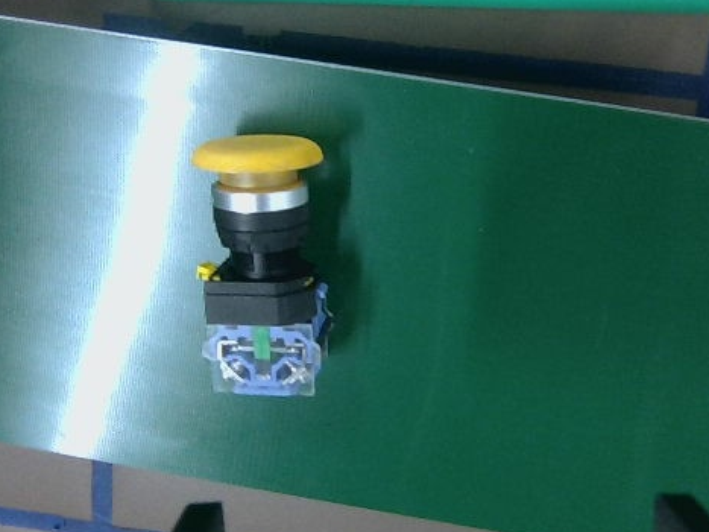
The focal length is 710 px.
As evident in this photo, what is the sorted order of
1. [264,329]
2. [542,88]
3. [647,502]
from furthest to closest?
[542,88]
[647,502]
[264,329]

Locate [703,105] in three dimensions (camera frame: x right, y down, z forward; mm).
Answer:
(138, -63, 273)

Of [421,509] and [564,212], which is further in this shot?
[421,509]

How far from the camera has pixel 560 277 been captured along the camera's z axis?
0.748 feet

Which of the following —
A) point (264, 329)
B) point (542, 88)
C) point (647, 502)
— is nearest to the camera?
point (264, 329)

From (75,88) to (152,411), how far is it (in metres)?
0.114

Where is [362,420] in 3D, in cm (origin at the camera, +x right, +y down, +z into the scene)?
(0.3, 5.4, 24.7)

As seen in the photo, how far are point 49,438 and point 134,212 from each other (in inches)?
3.61

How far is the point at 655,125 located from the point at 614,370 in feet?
0.263

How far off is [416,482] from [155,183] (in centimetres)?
13.7

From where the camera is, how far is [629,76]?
27.4cm

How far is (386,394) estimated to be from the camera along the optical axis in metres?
0.244

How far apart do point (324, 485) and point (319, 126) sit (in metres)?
0.126

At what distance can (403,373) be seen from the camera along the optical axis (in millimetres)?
242

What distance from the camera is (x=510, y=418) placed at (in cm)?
24.0

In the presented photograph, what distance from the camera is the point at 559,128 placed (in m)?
0.217

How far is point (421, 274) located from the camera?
234 mm

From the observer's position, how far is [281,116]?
22.9cm

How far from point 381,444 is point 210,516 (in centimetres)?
11.6

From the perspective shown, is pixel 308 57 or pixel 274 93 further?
pixel 308 57

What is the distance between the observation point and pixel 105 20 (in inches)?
11.62

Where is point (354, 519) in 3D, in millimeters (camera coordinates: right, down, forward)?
(0, 120, 338)
